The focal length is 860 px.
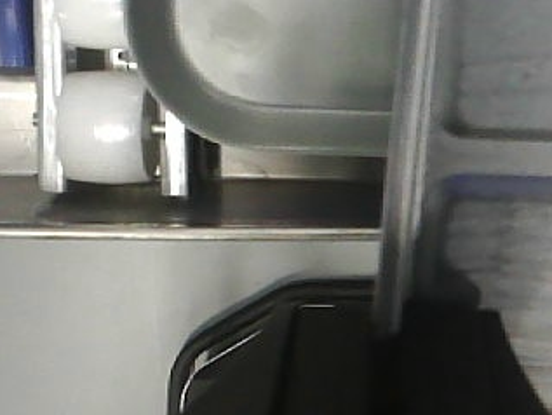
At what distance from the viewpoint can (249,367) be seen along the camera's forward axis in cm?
9.9

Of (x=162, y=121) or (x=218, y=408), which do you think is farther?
(x=162, y=121)

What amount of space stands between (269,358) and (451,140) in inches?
1.75

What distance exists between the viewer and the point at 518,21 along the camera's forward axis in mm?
121

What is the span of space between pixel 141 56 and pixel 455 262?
0.138 m

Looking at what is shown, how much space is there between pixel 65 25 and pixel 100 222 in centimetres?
6.5

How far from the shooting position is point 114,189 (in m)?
0.316

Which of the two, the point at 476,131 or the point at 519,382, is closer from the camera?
the point at 519,382

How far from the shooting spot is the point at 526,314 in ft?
0.445

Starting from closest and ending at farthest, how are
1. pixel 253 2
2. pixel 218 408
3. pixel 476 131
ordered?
1. pixel 218 408
2. pixel 476 131
3. pixel 253 2

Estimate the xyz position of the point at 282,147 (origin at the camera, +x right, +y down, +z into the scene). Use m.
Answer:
(0.002, -0.017, 0.249)

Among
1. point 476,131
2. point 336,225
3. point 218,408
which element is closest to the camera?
point 218,408

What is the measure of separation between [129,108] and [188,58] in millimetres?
35

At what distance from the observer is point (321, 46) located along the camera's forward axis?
0.791ft

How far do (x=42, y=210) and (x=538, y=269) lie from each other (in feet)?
0.713

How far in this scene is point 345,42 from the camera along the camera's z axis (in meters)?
0.241

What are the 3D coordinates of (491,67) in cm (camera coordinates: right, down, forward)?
(3.1, -2.0, 12.2)

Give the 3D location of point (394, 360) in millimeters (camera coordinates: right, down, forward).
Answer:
(15, 19, 105)

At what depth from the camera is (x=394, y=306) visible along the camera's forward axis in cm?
11.6

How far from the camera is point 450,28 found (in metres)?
0.121

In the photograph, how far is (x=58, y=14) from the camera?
26.5 cm

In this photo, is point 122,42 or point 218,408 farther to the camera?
point 122,42
